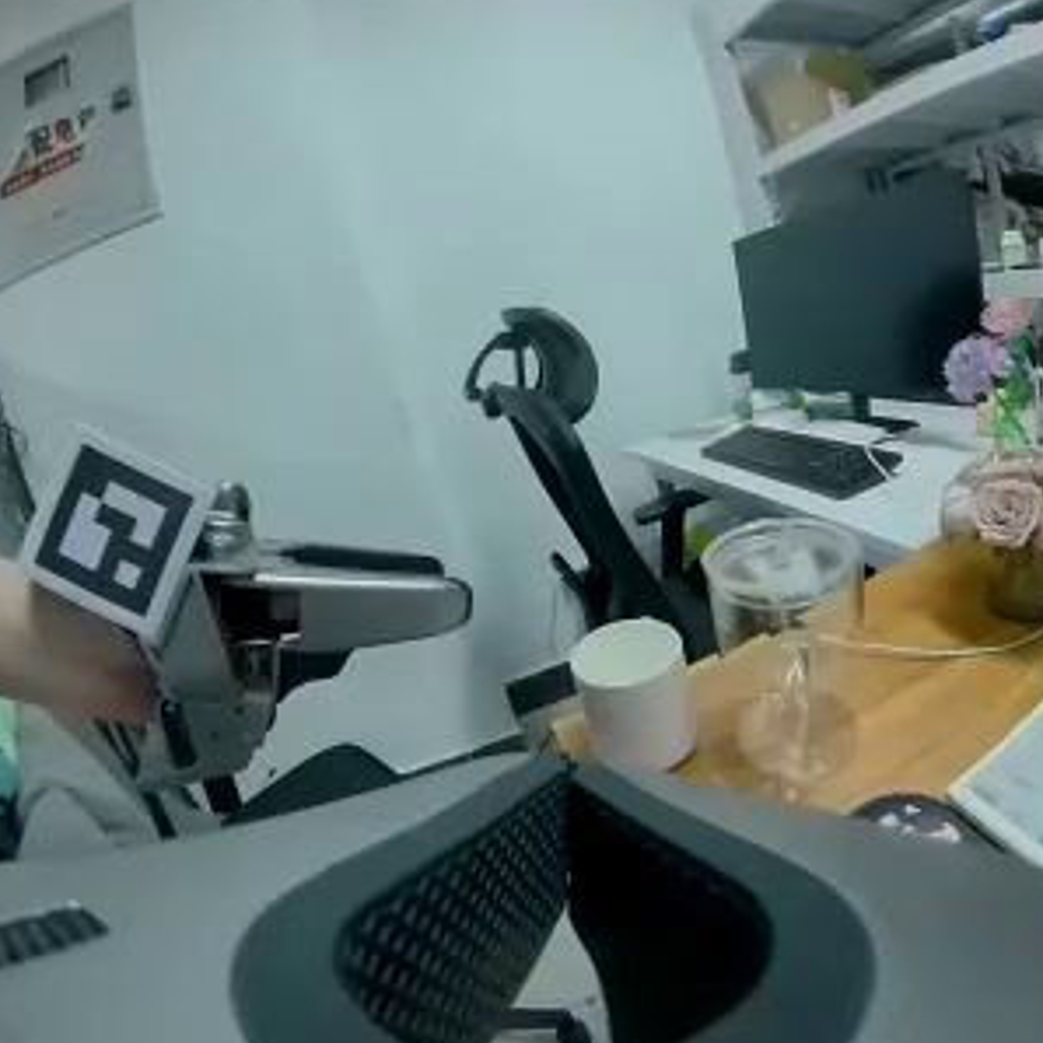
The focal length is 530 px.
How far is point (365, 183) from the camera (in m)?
1.03
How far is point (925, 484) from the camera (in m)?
0.69
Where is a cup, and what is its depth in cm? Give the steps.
Location: (631, 691)
Edge pixels: (581, 711), (690, 684)
Size in pixels = √((690 - 581)² + (711 - 684)²) = 112 px
True size ≈ 7.7 cm
Depth = focal length × true size / size in pixels = 530 × 7.7 / 112 = 36.4 cm
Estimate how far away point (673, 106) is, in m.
1.28
